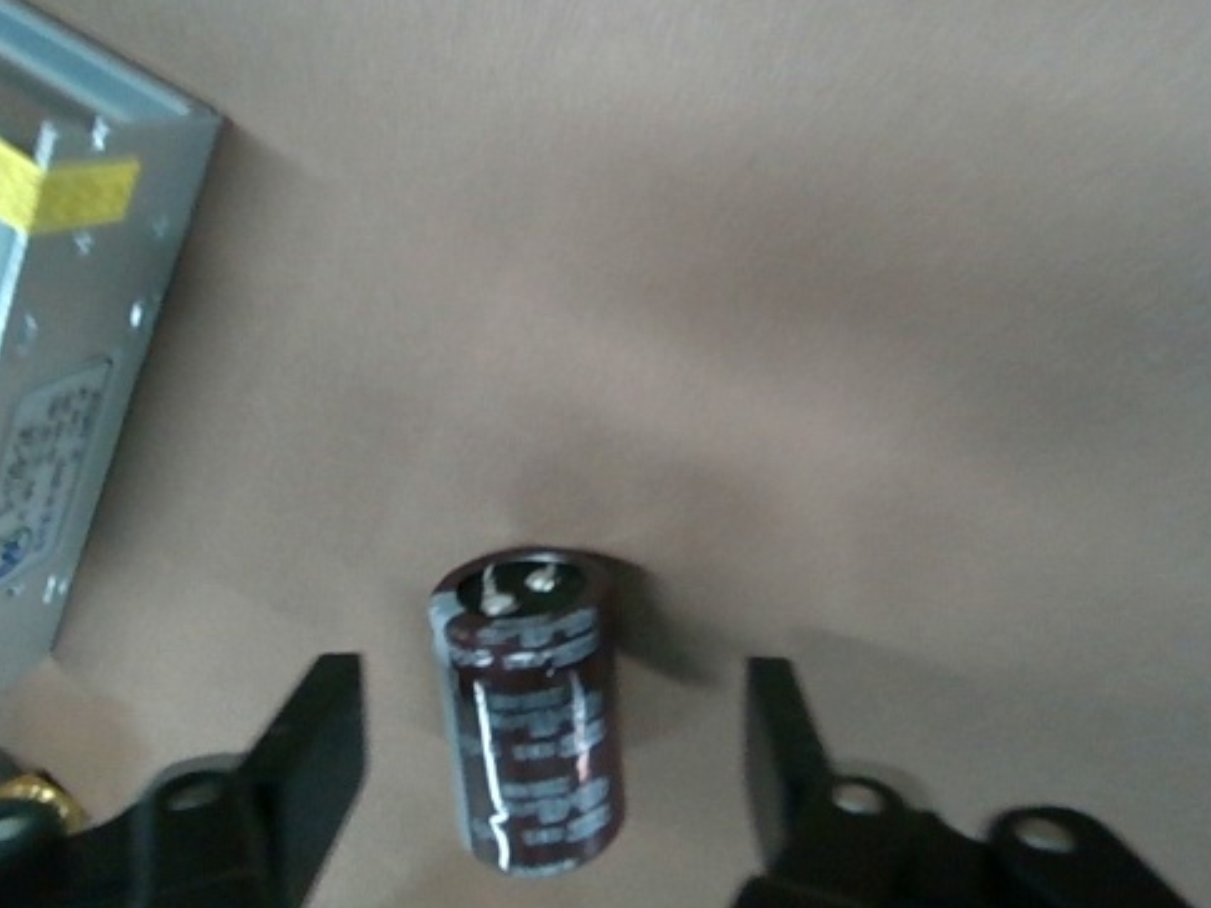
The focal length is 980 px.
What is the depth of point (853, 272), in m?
0.147
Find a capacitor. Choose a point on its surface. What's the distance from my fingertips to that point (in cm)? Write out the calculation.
Where the fingertips would meet: pixel (551, 734), depth ≈ 16.4 cm
Capacitor: pixel (532, 708), depth ≈ 14.8 cm
Forward = object depth - fingertip depth = 14.8 - 16.4 = -1.6 cm
Right of the fingertips ≈ -0.2 cm
Down from the fingertips ≈ -1.0 cm
Distance = √(forward² + right² + down²) = √((-1.6)² + (-0.2)² + (-1.0)²) = 1.9 cm
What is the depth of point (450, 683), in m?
0.153
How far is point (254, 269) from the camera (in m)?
0.171
